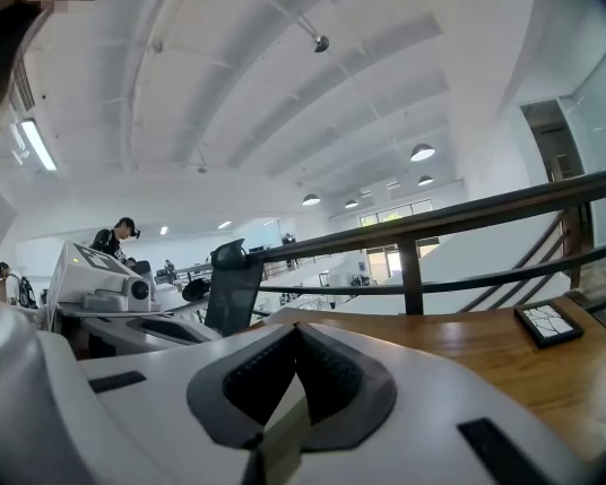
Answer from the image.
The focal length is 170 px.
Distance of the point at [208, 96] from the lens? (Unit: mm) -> Approx. 1982 millimeters.
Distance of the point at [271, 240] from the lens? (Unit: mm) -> Approx. 5750 millimeters.
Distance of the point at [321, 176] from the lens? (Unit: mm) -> Approx. 5219 millimeters.
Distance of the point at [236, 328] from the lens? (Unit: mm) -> Approx. 775 millimeters.
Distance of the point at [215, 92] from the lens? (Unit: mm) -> Approx. 1941 millimeters.
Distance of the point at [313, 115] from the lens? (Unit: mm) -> Approx. 3005 millimeters.
